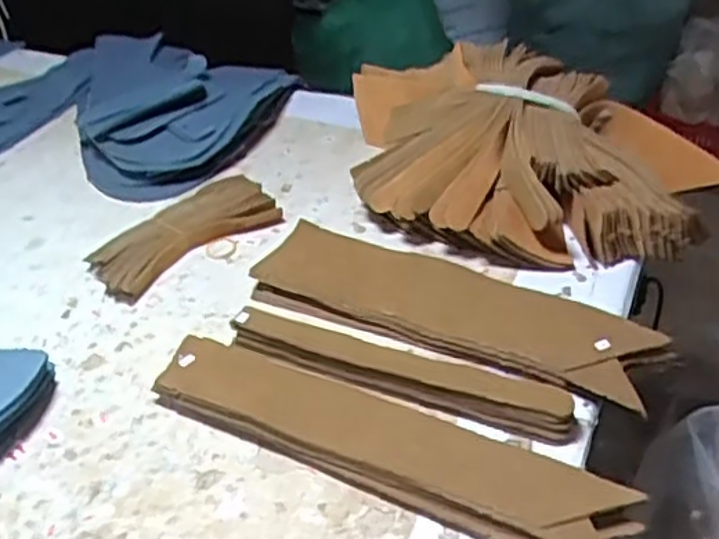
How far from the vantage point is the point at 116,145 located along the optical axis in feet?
2.028

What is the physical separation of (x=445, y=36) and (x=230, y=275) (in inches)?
69.10

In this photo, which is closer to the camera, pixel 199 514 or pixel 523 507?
pixel 523 507

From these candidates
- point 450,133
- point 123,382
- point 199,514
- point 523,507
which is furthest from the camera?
point 450,133

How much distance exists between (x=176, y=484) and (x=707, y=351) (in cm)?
48.6

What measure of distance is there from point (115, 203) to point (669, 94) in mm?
1566

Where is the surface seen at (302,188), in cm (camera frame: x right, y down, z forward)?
(-4.3, -6.1, 61.2)

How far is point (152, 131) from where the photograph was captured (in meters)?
0.613

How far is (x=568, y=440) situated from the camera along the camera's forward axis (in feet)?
1.341

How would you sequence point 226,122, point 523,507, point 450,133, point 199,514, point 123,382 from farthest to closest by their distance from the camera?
1. point 226,122
2. point 450,133
3. point 123,382
4. point 199,514
5. point 523,507

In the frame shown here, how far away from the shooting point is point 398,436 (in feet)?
1.282

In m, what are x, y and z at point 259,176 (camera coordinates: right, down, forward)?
(-0.076, -0.070, 0.614)

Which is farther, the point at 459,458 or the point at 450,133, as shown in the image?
the point at 450,133

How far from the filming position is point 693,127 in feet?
6.051

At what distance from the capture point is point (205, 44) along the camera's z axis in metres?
2.432

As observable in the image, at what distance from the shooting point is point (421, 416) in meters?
0.400

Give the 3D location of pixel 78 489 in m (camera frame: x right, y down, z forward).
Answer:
(-0.140, 0.110, 0.407)

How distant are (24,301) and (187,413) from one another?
16.0 cm

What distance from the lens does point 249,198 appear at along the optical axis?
0.572 m

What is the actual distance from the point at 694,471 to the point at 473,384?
0.295 meters

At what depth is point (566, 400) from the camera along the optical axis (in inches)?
15.73

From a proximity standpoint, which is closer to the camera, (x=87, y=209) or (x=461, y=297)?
(x=461, y=297)

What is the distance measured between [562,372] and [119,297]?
0.902 ft
